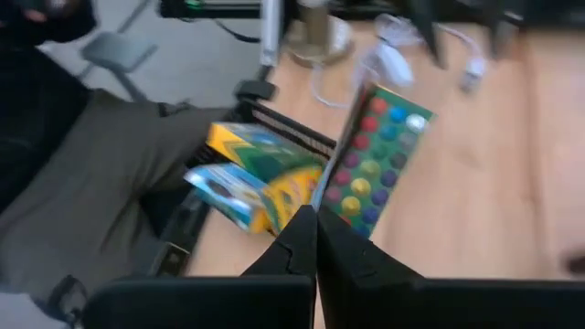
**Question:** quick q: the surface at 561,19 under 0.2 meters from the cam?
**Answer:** no

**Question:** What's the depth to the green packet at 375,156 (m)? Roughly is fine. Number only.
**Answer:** 0.12

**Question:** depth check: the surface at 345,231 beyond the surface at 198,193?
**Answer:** no

